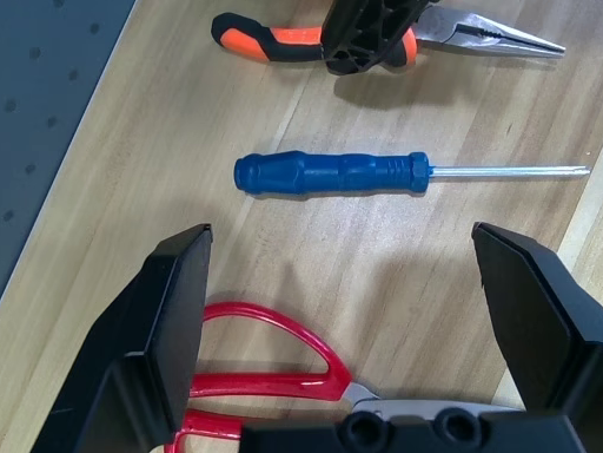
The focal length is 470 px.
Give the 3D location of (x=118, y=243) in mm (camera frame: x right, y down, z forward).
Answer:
(-95, 9, 247)

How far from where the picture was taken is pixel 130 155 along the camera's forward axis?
0.813 feet

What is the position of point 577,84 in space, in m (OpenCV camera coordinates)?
(0.121, -0.062, 0.195)

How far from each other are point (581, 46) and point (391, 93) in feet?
0.278

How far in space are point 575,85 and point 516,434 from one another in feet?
0.613

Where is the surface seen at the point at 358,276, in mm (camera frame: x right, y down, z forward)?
(27, 23, 215)

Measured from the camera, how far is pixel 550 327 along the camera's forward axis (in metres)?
0.087

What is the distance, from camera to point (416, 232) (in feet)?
0.685

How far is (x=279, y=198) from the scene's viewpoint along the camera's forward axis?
22.8cm

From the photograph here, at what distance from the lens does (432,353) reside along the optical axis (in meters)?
0.203

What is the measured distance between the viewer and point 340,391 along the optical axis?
211 mm

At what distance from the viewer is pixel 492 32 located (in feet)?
0.667

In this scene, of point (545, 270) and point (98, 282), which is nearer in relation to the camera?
point (545, 270)

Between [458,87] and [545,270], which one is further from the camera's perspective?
[458,87]

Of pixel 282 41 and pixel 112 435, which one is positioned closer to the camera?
pixel 112 435

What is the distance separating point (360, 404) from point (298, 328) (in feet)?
0.145

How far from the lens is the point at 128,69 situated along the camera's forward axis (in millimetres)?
250

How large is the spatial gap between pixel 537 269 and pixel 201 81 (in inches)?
7.76

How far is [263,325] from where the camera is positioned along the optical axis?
226 mm

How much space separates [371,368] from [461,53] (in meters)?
0.151

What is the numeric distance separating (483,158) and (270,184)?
97 millimetres
